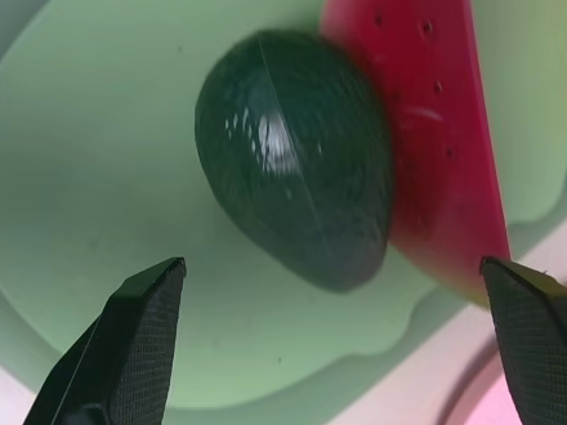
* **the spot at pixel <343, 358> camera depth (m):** 0.221
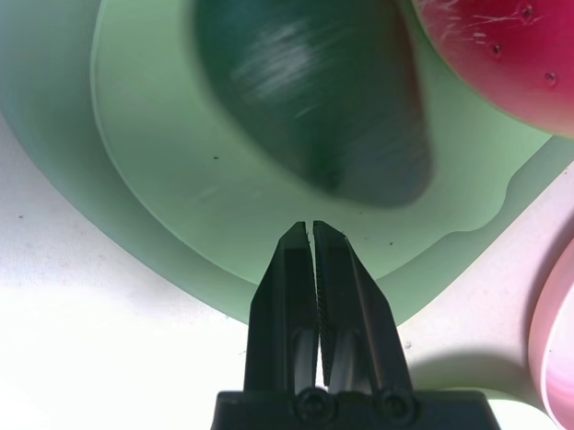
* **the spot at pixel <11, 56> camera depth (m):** 0.114
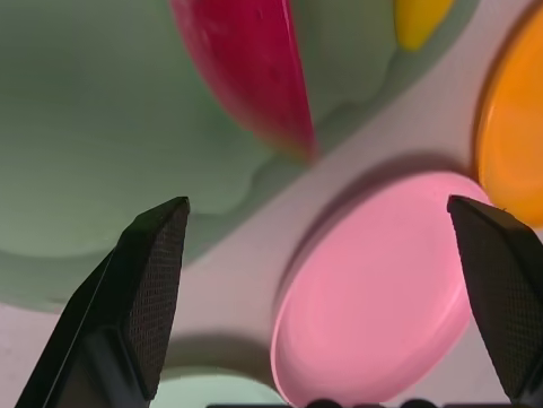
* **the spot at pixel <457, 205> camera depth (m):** 0.120
